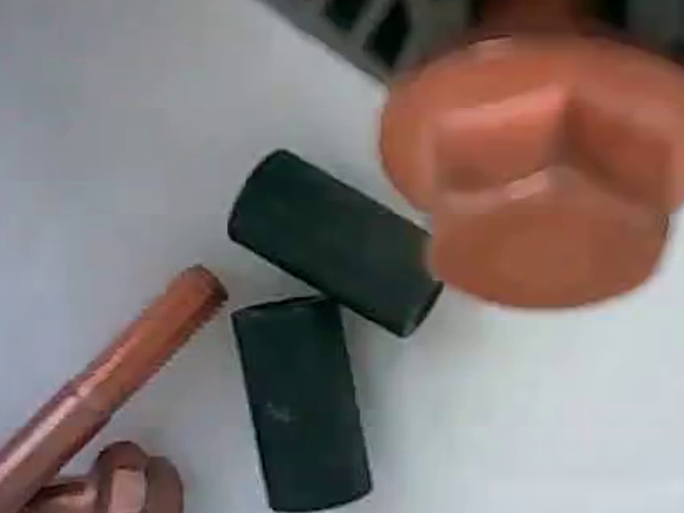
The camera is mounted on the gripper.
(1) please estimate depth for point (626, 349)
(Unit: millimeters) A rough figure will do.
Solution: 276
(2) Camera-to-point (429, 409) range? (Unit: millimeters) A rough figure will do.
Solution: 263
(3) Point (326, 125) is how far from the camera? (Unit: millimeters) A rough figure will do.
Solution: 260
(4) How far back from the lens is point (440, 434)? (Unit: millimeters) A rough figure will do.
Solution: 263
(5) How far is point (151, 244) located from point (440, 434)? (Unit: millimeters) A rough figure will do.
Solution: 118
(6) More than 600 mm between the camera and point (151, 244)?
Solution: no
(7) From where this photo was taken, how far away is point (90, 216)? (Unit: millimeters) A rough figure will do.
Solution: 247
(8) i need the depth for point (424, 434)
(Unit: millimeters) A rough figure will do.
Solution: 262
